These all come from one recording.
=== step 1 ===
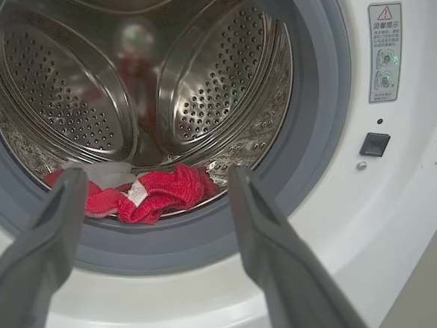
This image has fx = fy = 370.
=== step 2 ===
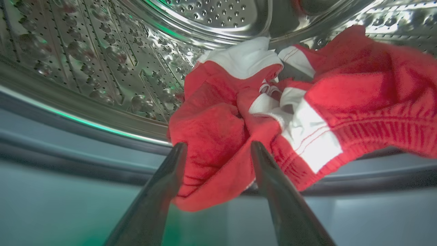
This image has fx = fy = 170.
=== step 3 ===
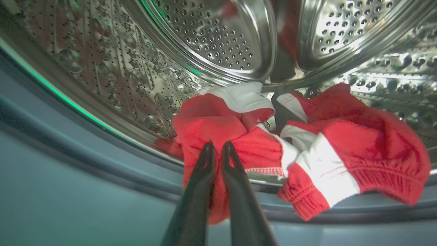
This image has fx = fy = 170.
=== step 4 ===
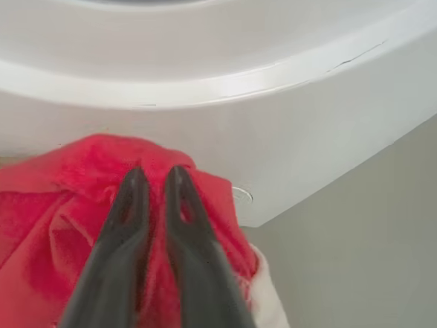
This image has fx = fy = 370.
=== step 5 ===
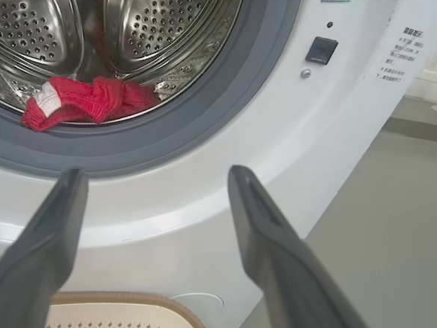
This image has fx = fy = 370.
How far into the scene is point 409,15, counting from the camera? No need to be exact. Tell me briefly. About 30 cm.
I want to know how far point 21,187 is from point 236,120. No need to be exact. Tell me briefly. roughly 21 cm
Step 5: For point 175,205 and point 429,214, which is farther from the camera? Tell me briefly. Point 429,214.
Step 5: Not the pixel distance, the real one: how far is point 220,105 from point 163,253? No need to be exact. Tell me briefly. Straight line: 19 cm.
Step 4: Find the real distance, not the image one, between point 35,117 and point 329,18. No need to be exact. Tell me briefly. My estimate is 22 cm.
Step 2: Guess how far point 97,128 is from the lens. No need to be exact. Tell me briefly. Looks like 13 cm.
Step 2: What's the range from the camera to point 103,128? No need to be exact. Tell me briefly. That's 13 cm.
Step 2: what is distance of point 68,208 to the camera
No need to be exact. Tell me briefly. I'd say 9 cm.
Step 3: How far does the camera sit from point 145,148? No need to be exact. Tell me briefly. Approximately 16 cm.
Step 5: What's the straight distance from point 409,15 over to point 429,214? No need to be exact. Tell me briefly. It's about 93 cm.
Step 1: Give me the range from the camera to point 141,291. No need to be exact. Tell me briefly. That's 38 cm.
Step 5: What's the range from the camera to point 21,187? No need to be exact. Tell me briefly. It's roughly 32 cm from the lens.
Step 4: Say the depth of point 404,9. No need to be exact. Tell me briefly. Around 22 cm.
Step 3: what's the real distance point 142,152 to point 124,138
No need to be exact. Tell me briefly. Around 2 cm, point to point.
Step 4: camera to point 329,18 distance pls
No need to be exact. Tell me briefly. Approximately 23 cm.
